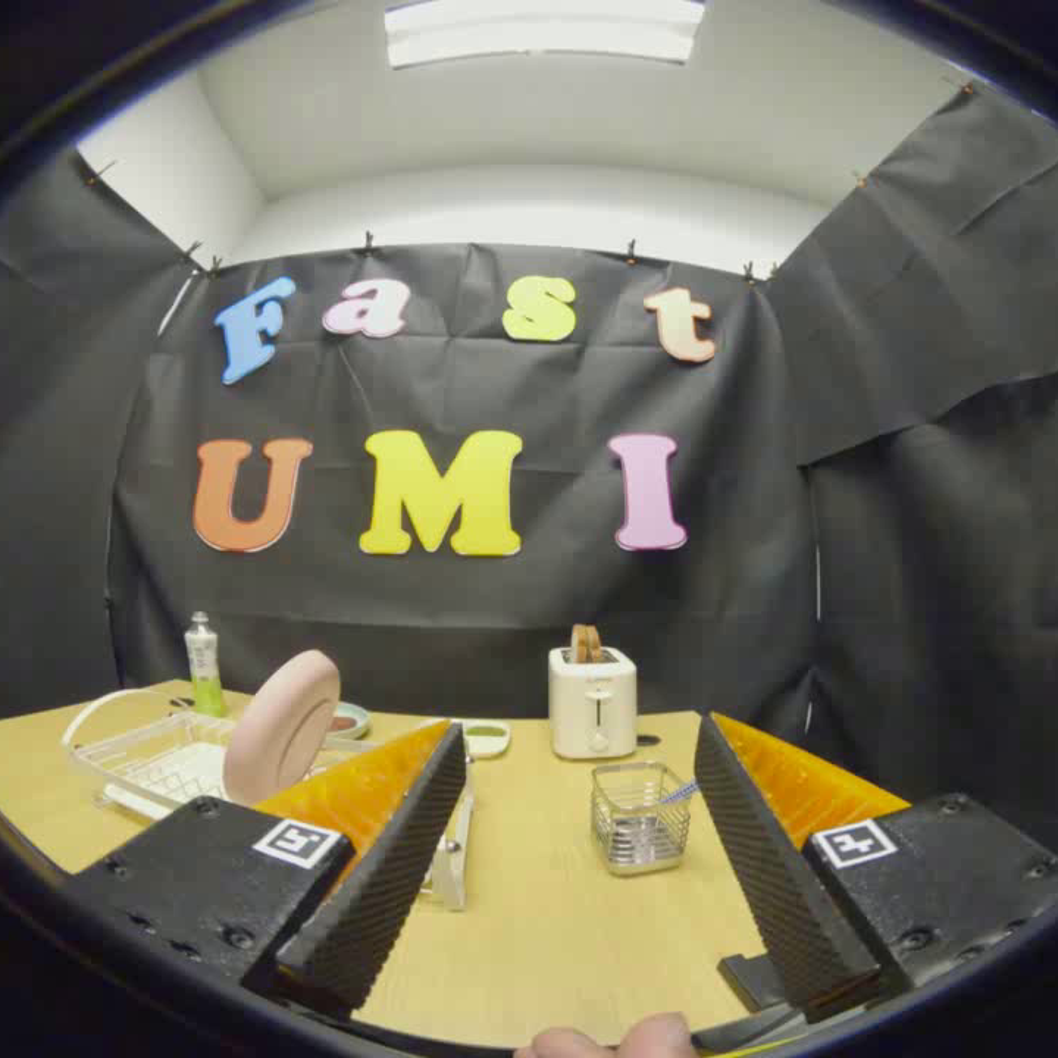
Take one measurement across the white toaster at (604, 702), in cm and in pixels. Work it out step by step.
Real size: about 12.6 cm
Edge pixels: (548, 702), (637, 702)
Apparent size = 637 - 548 = 89 px
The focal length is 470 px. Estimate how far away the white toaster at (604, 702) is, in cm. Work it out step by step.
Depth = focal length * real size / apparent size = 470 * 12.6 / 89 = 66.5 cm
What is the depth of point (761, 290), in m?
1.218
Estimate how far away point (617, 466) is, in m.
1.071
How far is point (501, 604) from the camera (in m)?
0.970
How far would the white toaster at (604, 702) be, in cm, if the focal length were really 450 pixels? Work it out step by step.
Depth = focal length * real size / apparent size = 450 * 12.6 / 89 = 63.7 cm
